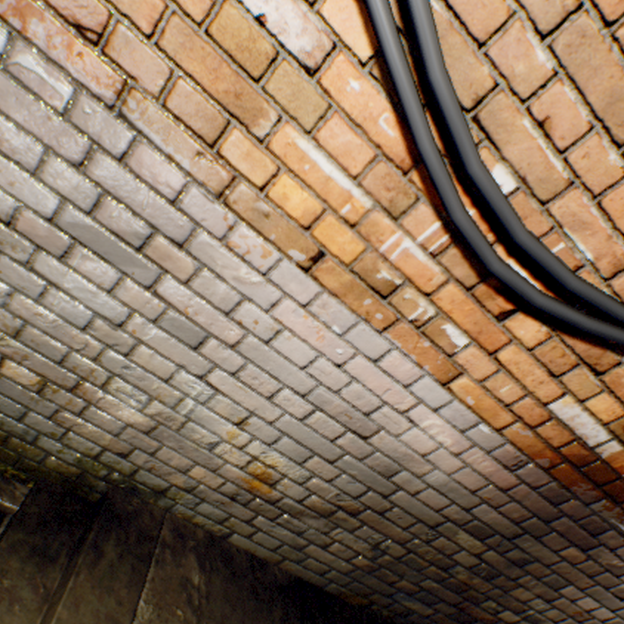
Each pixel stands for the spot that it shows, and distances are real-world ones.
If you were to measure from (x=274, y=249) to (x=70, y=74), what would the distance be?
62 centimetres

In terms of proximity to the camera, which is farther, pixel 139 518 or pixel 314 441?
pixel 139 518

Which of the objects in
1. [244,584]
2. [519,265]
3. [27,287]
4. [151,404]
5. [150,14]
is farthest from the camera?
[244,584]

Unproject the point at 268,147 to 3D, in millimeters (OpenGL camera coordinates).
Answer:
(-109, 396, -1228)

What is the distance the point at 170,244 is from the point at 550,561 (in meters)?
2.19

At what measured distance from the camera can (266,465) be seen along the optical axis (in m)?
1.84

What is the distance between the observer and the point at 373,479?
187 centimetres

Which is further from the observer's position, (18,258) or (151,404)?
(151,404)

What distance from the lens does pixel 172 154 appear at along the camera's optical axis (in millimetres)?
1248

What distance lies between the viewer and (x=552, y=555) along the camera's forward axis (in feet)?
6.90

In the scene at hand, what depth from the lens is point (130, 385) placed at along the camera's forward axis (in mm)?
1643

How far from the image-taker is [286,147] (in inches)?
48.3

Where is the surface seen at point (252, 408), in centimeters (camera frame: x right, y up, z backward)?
(-22, -36, -169)

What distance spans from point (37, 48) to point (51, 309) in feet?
2.34

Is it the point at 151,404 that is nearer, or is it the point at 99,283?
the point at 99,283

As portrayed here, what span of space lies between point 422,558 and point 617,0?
6.92 feet

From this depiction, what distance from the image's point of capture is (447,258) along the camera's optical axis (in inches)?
53.4

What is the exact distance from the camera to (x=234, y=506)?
6.49 feet

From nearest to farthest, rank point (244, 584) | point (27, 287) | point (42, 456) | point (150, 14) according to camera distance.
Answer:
1. point (150, 14)
2. point (27, 287)
3. point (42, 456)
4. point (244, 584)

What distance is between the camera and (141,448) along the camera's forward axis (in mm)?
1806

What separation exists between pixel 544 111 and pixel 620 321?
0.68 metres

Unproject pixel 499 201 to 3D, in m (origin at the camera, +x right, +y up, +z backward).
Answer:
(0.44, 0.25, -1.17)

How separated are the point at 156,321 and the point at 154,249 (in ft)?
0.81
